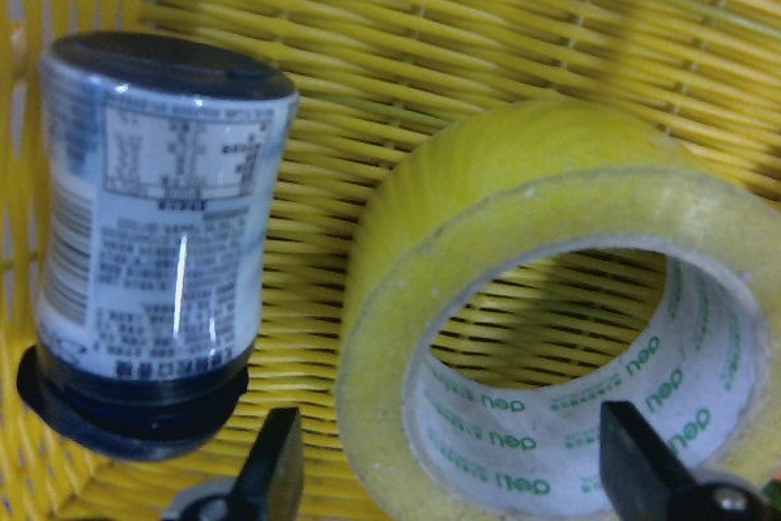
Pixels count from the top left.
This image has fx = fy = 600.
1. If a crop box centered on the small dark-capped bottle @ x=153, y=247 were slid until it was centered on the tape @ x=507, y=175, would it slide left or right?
Right.
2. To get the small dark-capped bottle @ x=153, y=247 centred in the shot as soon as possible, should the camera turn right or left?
Left.
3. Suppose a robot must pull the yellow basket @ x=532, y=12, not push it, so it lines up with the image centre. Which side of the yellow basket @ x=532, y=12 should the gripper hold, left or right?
Left.
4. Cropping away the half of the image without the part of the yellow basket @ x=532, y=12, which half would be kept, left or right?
Right.
